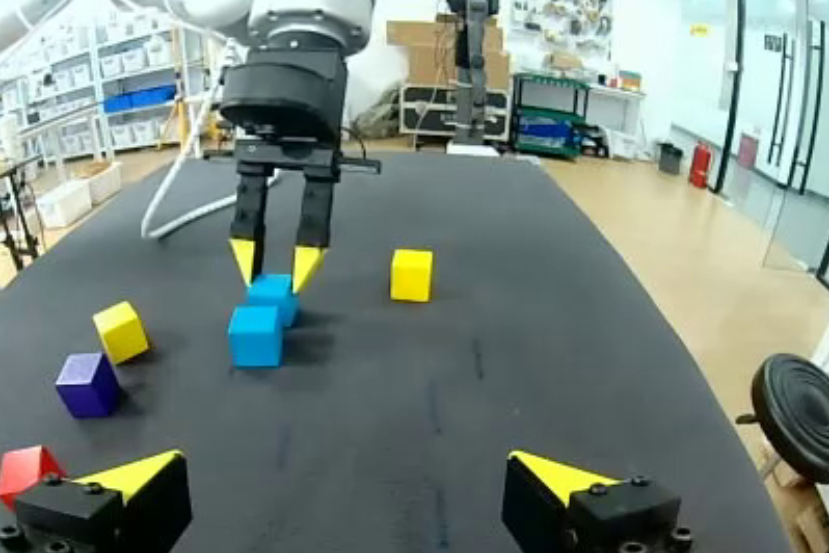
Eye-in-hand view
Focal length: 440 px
> Estimate the blue cube at <254, 329>'s real width, not how big it looks in the image. In metres, please. Just the number.
0.034
> Need depth of the yellow cube at <121, 329> from the camera. In metres, please. Just the number.
0.277
> Give me the range from the camera to the purple cube at <88, 383>. In metres, please. Just the number.
0.224
> Length of the straight line joining the blue cube at <254, 329> and the purple cube at <88, 383> in metres? Just the number.
0.112
